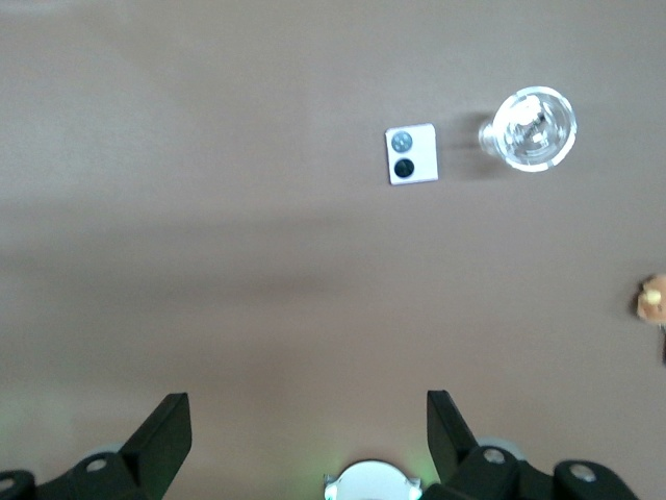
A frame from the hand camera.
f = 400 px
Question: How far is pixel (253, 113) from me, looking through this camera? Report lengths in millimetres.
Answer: about 645 mm

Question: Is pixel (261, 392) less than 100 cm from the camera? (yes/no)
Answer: yes

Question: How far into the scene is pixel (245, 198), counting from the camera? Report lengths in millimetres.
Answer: about 677 mm

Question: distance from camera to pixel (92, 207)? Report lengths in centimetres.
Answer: about 70.3 cm

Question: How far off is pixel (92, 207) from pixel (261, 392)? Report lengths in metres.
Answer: about 0.451 m

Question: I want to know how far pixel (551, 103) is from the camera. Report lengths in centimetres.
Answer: about 47.2 cm

